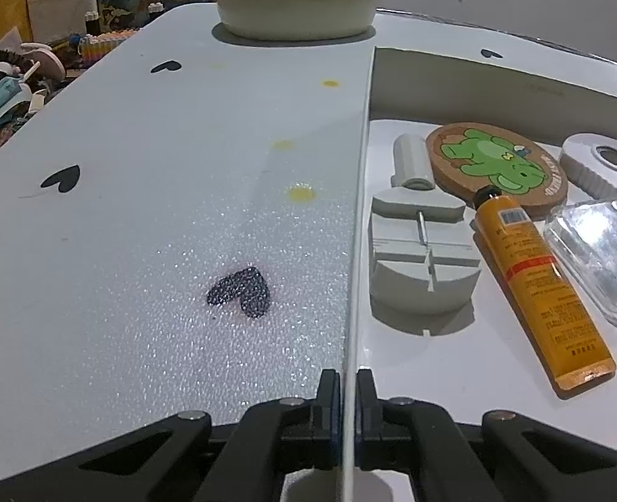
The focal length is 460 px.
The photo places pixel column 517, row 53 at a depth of 48.4 centimetres.
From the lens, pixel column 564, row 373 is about 16.5 centimetres away.
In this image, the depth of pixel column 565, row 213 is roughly 23.8 centimetres.
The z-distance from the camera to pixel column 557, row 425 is 15.3 centimetres.
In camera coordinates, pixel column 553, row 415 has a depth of 15.6 centimetres.
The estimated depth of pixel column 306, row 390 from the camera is 16.8 centimetres.
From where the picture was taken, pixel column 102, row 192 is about 25.7 centimetres away.
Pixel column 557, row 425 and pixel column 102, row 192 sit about 26.7 centimetres from each other.
